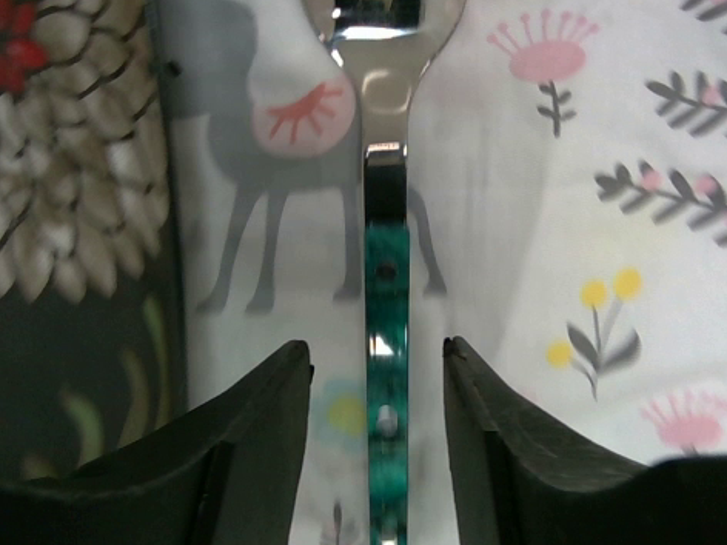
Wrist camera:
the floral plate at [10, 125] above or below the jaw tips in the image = above
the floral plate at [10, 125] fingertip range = 11.4 centimetres
